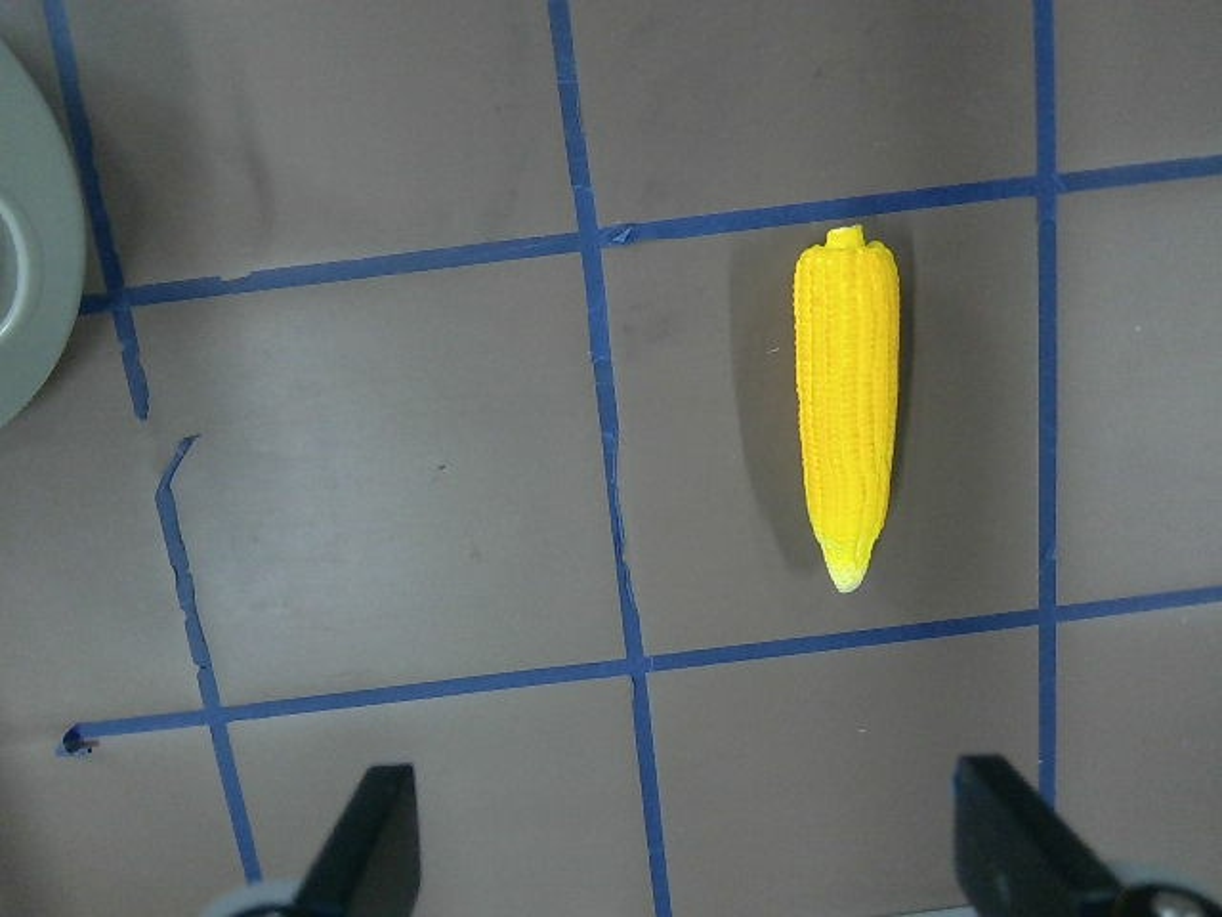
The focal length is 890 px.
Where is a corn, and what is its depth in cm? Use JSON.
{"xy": [846, 277], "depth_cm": 41.9}
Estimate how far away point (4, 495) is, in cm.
47.6
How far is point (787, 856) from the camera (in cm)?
54.1
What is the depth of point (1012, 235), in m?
0.458
